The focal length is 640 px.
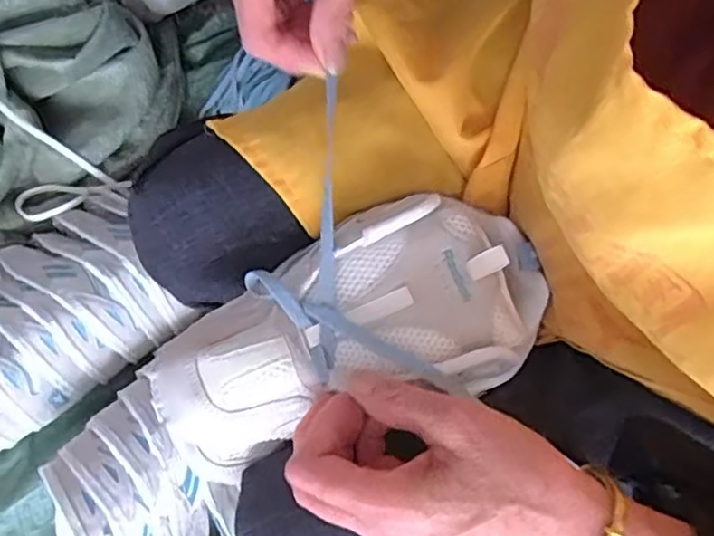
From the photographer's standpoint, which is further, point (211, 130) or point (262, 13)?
point (211, 130)

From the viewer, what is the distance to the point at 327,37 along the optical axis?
13.55 inches

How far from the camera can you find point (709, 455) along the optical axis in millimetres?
310

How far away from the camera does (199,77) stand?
0.866 m

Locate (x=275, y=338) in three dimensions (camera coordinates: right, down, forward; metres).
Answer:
(-0.043, 0.037, 0.338)

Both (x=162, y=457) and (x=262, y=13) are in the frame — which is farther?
(x=162, y=457)

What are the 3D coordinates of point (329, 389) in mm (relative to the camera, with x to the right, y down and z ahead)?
(-15, 65, 343)

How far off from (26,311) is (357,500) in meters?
0.528

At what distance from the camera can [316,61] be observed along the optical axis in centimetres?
35.3

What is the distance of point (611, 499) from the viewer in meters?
0.260

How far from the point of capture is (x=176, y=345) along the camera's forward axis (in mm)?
357

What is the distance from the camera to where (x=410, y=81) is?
37.8cm

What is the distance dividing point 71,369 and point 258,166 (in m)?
0.432

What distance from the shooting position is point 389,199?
0.389m

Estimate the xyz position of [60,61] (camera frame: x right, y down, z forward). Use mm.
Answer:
(-328, -228, 692)

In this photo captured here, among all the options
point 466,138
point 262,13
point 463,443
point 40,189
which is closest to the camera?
point 463,443

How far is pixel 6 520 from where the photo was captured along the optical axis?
2.341 ft

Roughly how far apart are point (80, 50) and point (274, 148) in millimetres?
469

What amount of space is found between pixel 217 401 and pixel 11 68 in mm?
567

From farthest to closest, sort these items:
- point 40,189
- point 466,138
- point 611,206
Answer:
point 40,189
point 466,138
point 611,206

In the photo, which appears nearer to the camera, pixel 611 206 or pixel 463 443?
pixel 611 206

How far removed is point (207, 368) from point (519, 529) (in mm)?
166

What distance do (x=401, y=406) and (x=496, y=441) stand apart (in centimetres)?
4.5
